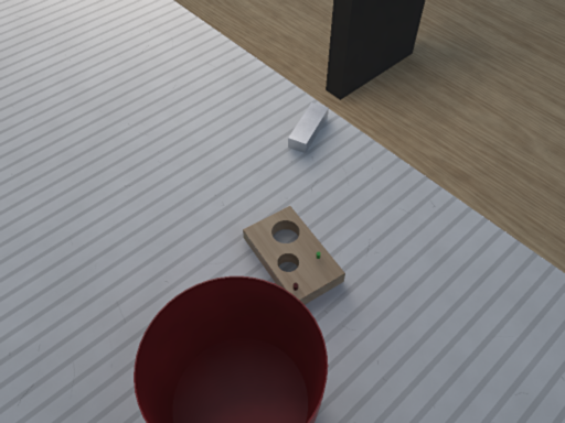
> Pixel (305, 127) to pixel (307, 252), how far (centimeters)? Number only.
18
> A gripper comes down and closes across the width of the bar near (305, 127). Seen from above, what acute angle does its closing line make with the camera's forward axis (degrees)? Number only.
65
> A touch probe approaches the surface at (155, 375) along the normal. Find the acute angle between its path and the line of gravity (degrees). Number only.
86
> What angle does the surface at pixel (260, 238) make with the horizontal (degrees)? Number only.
0
